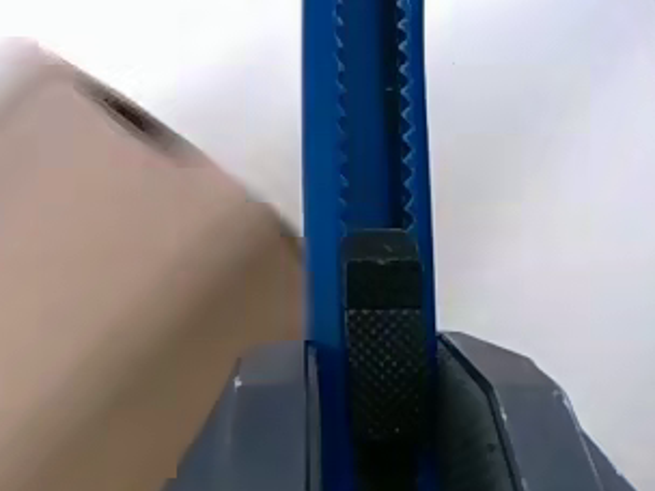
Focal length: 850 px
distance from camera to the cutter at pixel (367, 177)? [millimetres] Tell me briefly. From where the picture was taken, the cutter at pixel (367, 177) is about 102 millimetres away.
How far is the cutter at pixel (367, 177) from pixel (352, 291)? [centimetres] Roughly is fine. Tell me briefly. From the cutter at pixel (367, 177) to pixel (352, 291) it is 2 centimetres.
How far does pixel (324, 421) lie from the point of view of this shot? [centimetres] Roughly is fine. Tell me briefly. The estimated depth of pixel (324, 421) from the camera is 9 centimetres.
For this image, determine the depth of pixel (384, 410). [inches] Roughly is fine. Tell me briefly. Pixel (384, 410) is at a depth of 3 inches.
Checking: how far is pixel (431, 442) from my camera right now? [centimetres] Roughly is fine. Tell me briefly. From where the picture was taken, pixel (431, 442) is about 9 centimetres away.
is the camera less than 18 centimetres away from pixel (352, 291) yes
